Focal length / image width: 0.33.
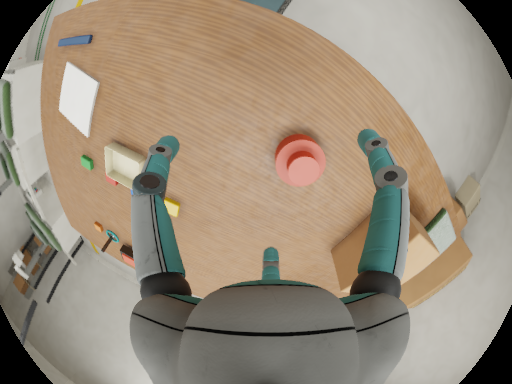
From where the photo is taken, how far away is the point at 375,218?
0.066 meters

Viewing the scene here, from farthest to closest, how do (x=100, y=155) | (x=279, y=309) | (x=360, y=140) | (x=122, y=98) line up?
(x=100, y=155) → (x=122, y=98) → (x=360, y=140) → (x=279, y=309)

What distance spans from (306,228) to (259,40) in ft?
1.889

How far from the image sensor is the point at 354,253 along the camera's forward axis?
50.6cm

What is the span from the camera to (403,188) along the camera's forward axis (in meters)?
0.065

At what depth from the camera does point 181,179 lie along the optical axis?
478 mm

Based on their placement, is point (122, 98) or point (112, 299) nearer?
point (122, 98)

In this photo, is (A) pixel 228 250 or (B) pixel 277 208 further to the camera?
(A) pixel 228 250

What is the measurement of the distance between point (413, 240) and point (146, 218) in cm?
56.4

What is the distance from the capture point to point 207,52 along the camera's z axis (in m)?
0.278

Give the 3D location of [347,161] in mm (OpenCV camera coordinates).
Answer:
(253, -84, 413)

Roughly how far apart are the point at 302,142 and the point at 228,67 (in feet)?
0.785

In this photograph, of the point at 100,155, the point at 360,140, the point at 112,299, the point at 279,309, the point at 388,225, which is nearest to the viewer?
the point at 279,309

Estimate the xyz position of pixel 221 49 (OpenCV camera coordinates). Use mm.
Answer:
(-77, -317, 274)

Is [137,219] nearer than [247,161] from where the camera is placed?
Yes

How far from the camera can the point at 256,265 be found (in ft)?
2.376

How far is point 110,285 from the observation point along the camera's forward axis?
2.702 m

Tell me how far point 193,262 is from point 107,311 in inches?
172.99

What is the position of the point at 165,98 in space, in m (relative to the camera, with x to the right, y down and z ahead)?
(-0.230, -0.238, 0.340)

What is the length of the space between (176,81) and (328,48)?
364 mm

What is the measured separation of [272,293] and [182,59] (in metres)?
0.455

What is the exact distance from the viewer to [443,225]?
1.613 feet

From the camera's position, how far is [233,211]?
538mm
